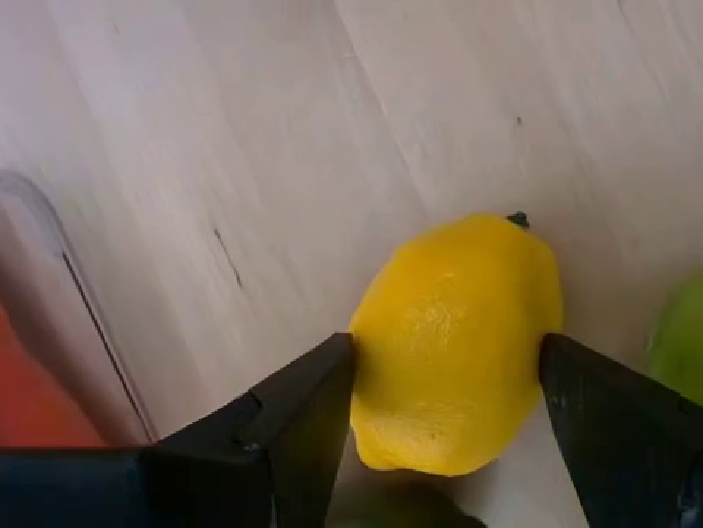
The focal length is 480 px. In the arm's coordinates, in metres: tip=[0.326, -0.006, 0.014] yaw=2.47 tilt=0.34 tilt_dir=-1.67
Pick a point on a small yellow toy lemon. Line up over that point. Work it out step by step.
Small yellow toy lemon: pixel (454, 341)
Going straight down, the gripper lands at: (455, 351)
Error right in the image ≈ 0.001 m
Error up in the image ≈ 0.006 m
Image right, in the arm's axes = (cos(yaw), sin(yaw)) = (cos(2.47), sin(2.47)) = (-0.783, 0.622)
Image up, in the arm's axes = (-sin(yaw), cos(yaw)) = (-0.622, -0.783)
Move = error right × image right + error up × image up = 0.001 × (-0.783, 0.622) + 0.006 × (-0.622, -0.783) = (-0.005, -0.004) m
Target = tip + move = (0.326, -0.006) + (-0.005, -0.004) = (0.321, -0.010) m
Length of the move = √((-0.005)² + (-0.004)²) = 0.006 m
Lined up already (within 0.02 m)? 0.006 < 0.02, so yes
